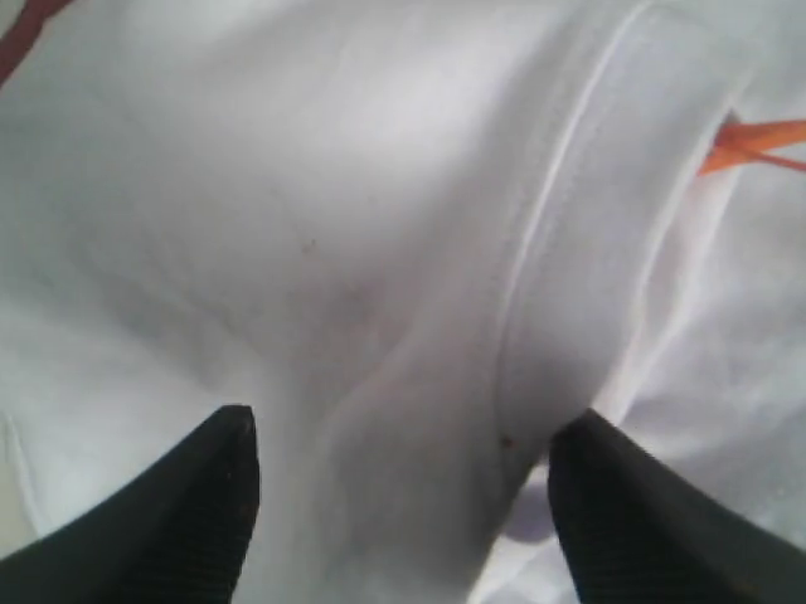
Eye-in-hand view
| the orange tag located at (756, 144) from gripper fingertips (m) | 0.088 |
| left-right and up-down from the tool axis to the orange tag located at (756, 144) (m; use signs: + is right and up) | (0.066, 0.055) |
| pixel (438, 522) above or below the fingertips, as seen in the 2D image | below |
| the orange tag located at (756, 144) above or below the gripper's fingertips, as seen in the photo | above |
